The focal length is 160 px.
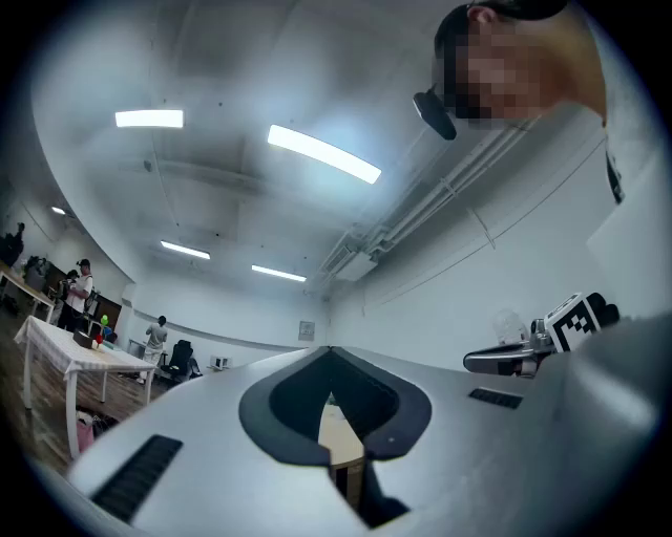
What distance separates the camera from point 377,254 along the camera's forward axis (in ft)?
10.149

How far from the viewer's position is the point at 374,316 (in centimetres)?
311.6

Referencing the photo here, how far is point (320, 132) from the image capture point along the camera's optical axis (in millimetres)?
1665

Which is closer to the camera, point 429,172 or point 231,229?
point 429,172

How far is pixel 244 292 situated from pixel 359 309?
3263 millimetres

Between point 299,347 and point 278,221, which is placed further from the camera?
point 299,347

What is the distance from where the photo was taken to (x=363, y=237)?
2957mm

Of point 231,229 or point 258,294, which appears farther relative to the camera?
point 258,294

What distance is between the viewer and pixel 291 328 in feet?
14.260

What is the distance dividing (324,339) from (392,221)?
3.828 m

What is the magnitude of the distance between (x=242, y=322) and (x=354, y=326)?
2.980 meters

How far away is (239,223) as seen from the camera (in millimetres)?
2870

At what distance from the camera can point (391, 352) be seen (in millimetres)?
2453

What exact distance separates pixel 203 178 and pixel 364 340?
14.233ft

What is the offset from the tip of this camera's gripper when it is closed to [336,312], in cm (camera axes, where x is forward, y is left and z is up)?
(452.8, -7.7, -126.9)

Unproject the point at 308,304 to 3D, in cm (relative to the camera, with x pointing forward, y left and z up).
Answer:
(492.7, 81.5, -116.9)

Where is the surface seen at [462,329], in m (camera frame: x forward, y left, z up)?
(1.563, -1.597, -0.767)

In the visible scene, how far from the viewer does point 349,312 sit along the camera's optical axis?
4019 millimetres

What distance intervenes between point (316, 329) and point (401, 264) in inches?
127.52

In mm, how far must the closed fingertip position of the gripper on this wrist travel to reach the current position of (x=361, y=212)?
2241

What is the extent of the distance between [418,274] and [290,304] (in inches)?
144.48

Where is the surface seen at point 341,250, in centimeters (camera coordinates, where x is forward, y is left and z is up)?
(290.3, -15.0, 33.7)

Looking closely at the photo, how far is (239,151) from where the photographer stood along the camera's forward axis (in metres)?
1.820

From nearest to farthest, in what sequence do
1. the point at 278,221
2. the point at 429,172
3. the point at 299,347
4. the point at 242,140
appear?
the point at 242,140
the point at 429,172
the point at 278,221
the point at 299,347

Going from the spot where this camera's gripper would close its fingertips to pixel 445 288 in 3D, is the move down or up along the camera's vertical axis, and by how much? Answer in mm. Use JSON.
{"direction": "down", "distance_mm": 238}

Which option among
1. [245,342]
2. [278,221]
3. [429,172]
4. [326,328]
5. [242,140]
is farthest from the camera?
[326,328]

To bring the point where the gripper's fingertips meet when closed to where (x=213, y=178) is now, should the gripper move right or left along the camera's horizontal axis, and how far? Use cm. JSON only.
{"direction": "left", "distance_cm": 202.5}
